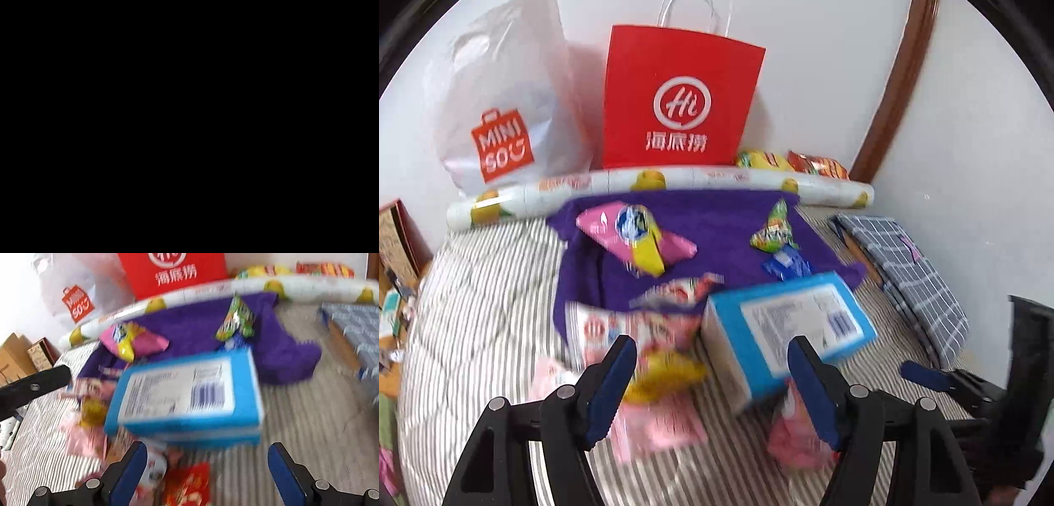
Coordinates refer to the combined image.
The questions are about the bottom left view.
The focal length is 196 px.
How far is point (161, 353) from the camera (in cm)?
32.8
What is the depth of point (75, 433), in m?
0.216
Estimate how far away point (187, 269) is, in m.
0.365
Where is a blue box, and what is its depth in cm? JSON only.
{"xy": [187, 395], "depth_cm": 17.9}
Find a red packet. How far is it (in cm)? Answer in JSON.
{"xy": [191, 497], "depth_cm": 15.0}
